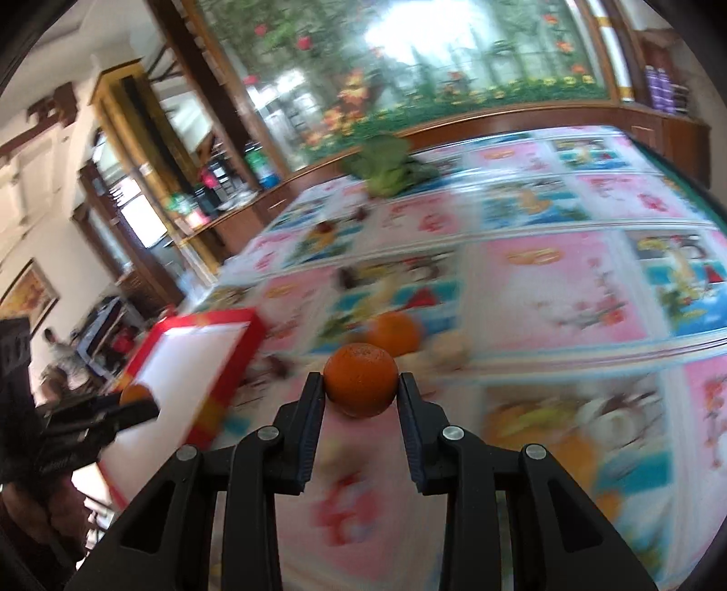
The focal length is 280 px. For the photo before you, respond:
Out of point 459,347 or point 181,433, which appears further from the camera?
point 181,433

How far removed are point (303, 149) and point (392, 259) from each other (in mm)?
1353

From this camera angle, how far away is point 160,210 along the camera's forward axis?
1736 mm

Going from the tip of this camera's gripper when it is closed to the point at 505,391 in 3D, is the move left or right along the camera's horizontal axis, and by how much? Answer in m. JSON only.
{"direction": "right", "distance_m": 0.083}

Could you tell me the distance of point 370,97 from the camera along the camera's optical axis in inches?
40.96

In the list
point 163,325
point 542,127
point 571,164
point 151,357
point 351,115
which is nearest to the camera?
point 571,164

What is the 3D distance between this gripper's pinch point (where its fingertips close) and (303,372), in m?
0.11

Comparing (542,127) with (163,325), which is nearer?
(163,325)

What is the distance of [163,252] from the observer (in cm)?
325.0

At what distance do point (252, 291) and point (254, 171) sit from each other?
4.535 feet

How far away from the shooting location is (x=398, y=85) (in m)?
0.98

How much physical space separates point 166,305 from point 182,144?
2266 millimetres

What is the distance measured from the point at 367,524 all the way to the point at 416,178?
0.44 m

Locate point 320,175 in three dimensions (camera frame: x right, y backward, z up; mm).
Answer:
(-209, -1330, 686)

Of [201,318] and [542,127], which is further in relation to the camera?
[542,127]

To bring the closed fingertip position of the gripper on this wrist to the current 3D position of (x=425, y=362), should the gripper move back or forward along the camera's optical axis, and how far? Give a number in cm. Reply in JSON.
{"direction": "forward", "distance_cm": 5.3}

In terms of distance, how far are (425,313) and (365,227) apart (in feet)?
0.69

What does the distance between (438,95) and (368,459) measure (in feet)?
4.46

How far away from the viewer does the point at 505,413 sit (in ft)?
0.43

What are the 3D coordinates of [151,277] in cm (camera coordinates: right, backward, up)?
(-269.3, -285.5, 39.2)

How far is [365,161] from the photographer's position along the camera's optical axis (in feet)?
1.34

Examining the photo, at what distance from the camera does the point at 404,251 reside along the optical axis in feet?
0.96

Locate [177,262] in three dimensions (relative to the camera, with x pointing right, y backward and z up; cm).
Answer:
(-259.7, -334.1, 63.3)

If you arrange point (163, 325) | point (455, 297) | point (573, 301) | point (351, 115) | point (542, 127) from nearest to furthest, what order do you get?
point (573, 301), point (455, 297), point (163, 325), point (542, 127), point (351, 115)

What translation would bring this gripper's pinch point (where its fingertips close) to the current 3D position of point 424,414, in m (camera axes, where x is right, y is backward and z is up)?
(0.021, 0.039, -0.001)

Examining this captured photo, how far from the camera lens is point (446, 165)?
1.421 ft

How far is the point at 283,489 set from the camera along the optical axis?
63mm
